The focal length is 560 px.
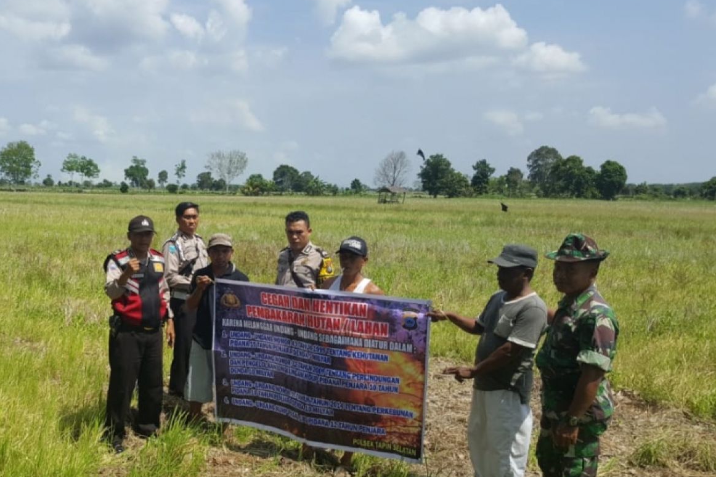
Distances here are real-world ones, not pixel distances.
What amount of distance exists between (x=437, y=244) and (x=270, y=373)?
14.8m

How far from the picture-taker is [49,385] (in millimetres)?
5186

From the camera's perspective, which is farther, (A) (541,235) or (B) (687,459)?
(A) (541,235)

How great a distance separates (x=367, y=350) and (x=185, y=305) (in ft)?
6.09

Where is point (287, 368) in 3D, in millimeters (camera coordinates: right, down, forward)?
(-545, 1002, 4339)

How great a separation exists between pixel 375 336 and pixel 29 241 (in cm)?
1493

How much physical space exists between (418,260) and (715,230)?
23.1 meters

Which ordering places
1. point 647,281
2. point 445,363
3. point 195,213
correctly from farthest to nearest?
point 647,281
point 445,363
point 195,213

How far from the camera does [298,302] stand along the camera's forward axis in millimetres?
4185

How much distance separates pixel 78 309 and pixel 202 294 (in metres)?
4.60

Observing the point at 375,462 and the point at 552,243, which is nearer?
the point at 375,462

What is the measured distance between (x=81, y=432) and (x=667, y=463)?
4791mm

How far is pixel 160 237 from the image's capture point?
670 inches

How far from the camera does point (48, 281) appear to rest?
1016 centimetres

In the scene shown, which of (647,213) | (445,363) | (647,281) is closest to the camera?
(445,363)

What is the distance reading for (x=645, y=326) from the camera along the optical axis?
8420 millimetres

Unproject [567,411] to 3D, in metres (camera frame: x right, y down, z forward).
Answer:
(1.20, 1.00, 3.22)

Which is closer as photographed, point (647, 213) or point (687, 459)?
point (687, 459)

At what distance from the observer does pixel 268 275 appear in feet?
38.8

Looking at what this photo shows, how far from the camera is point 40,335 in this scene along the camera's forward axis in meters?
6.81

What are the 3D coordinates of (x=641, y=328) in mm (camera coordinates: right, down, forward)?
(4224, 1344, 8358)

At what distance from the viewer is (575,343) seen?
10.6 ft

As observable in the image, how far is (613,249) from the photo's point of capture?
64.3 ft
